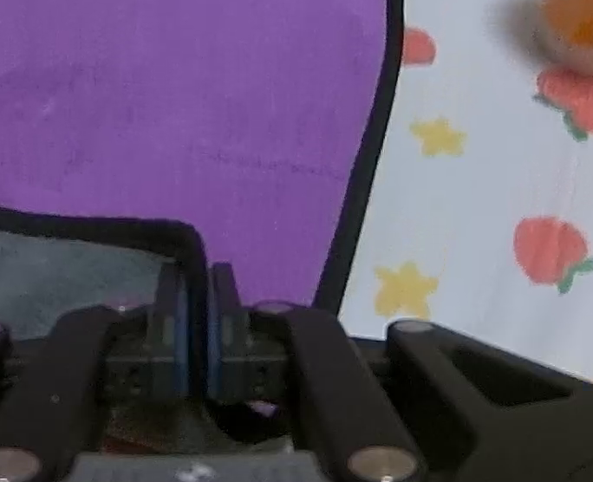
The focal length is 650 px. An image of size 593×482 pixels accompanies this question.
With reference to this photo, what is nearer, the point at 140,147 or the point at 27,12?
the point at 140,147

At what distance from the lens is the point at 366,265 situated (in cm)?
23.6

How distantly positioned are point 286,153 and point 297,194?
0.023 m

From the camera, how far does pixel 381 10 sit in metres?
0.325

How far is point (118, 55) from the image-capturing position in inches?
11.73

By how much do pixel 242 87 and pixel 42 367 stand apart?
227mm

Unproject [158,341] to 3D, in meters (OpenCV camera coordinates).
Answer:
(-0.021, 0.016, 0.097)

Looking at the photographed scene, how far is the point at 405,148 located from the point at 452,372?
0.657 ft

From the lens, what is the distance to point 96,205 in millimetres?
243

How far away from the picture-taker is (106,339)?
91mm

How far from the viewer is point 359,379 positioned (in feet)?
0.263

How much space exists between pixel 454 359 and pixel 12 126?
243mm

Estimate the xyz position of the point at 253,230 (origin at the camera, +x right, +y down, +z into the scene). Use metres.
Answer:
(-0.016, -0.004, 0.240)

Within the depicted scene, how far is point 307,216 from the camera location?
245 millimetres

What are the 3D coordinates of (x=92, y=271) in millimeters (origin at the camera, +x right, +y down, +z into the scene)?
(-51, 9, 157)

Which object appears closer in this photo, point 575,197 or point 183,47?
point 575,197

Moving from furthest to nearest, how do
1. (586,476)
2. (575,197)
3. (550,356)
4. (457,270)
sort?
(575,197), (457,270), (550,356), (586,476)

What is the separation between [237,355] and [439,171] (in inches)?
7.40

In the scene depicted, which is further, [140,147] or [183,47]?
[183,47]

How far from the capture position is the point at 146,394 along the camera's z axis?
9.2cm

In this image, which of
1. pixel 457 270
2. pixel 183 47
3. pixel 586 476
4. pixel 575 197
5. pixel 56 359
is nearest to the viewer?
pixel 586 476

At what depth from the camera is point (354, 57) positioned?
30.1 centimetres

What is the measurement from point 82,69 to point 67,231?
0.160 m
